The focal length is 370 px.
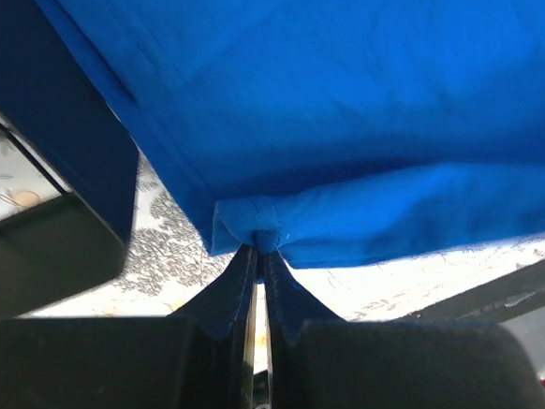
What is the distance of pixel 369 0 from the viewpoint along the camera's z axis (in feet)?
0.432

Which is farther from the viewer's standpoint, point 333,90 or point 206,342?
point 333,90

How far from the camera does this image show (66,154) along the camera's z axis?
0.280 feet

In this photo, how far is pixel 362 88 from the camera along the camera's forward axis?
15.5cm

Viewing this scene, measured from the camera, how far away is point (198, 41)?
12.7cm

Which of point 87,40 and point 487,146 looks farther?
point 487,146

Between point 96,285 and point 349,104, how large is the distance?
0.395ft

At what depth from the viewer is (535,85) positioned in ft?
0.557

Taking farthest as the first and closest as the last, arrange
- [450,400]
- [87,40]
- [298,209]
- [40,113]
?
1. [298,209]
2. [87,40]
3. [40,113]
4. [450,400]

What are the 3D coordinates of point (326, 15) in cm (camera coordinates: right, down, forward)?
(1.9, -6.8, 13.2)

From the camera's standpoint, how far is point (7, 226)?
5.59 inches

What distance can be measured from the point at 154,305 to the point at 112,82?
15.7 centimetres

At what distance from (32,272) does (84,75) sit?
71 millimetres

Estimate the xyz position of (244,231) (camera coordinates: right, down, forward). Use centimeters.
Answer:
(-1.1, 1.1, 14.8)

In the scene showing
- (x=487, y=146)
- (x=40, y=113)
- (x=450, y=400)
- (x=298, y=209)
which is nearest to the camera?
(x=450, y=400)

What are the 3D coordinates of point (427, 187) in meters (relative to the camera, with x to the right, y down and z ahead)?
(0.079, -0.009, 0.189)

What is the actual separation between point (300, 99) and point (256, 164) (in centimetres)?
3.4

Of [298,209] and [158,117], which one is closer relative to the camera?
[158,117]

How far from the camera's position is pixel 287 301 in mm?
87

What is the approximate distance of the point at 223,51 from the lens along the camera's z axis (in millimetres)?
132

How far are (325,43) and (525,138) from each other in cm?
12.1

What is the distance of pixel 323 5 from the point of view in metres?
0.130

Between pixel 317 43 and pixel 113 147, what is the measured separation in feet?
0.272
